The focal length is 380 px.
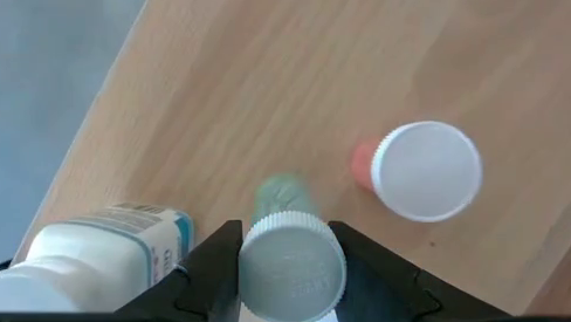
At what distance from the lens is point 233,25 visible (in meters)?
0.16

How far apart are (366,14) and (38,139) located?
1.34 m

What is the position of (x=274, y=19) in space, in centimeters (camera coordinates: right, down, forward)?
(-0.5, -5.9, 16.1)

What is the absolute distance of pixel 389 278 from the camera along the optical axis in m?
0.07

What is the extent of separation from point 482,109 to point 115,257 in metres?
0.15

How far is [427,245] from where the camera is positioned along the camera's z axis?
16.1 cm

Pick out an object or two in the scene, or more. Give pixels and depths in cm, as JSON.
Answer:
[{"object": "larger white labelled bottle", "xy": [102, 258], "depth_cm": 10.0}, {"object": "white cap", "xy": [282, 267], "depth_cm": 8.6}]

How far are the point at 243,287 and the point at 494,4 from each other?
148 mm

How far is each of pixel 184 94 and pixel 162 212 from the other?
5.2 cm

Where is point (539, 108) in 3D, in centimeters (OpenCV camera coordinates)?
(10.1, -2.1, 15.8)

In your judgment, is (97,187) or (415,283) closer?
(415,283)

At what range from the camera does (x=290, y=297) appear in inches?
3.38

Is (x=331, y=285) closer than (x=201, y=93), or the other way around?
(x=331, y=285)

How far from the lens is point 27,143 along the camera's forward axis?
46.92 inches

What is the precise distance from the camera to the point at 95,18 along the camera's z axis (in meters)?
1.17

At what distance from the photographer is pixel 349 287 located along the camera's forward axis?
8.7 cm

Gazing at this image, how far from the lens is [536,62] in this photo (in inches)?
6.20

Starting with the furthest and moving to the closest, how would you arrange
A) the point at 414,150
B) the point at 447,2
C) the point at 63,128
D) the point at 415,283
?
the point at 63,128 > the point at 447,2 > the point at 414,150 > the point at 415,283
